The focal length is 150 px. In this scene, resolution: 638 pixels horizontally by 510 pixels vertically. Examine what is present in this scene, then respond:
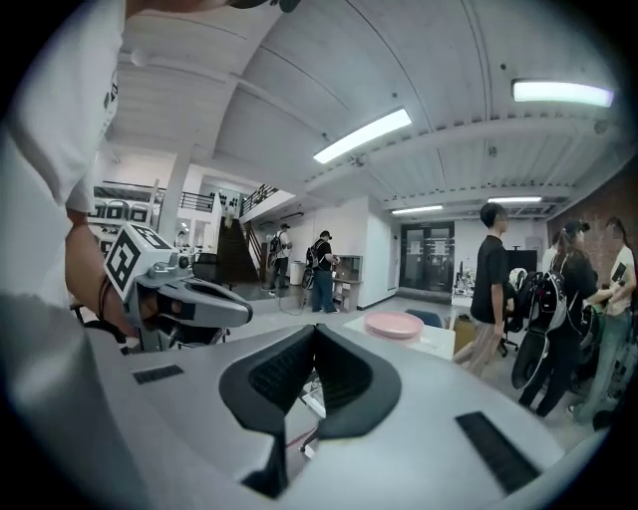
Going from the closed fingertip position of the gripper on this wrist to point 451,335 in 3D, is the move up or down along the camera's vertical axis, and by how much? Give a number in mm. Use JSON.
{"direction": "down", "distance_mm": 282}

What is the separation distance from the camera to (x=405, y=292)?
5.069 m

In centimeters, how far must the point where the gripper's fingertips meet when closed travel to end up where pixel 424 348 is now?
52.6

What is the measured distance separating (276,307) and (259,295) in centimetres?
48.2

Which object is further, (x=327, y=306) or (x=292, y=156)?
(x=327, y=306)

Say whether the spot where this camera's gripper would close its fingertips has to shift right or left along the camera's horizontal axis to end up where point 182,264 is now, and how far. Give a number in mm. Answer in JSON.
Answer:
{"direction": "left", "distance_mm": 184}

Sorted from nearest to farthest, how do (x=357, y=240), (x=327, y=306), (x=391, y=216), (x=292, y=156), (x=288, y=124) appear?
1. (x=288, y=124)
2. (x=292, y=156)
3. (x=327, y=306)
4. (x=357, y=240)
5. (x=391, y=216)

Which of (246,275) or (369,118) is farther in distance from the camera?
(246,275)

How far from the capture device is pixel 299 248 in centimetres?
525.3

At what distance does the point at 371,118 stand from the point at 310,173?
171.1 centimetres

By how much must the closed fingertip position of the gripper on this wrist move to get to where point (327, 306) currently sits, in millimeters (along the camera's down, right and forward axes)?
(1133, 165, 3084)

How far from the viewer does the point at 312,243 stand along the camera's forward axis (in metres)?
4.834

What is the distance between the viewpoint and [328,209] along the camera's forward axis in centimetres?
448.3

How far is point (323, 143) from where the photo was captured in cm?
199.9

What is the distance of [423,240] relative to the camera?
15.601 ft

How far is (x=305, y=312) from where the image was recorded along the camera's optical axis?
324.6 cm

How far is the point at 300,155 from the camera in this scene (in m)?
2.313

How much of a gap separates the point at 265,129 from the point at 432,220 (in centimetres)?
500.9

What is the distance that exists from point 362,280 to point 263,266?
314.7cm

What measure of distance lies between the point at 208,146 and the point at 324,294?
134.56 inches

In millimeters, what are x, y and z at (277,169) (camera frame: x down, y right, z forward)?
(-1681, -865, 2766)

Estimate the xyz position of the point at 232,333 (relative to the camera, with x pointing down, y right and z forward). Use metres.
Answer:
(1.250, -1.351, 1.966)

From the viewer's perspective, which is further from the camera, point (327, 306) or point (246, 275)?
point (246, 275)

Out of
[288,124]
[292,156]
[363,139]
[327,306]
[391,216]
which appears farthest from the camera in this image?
[391,216]

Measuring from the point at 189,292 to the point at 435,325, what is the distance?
1.395 metres

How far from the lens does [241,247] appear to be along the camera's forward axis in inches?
220.94

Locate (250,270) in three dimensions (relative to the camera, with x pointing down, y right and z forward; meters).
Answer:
(0.634, -2.451, 4.996)
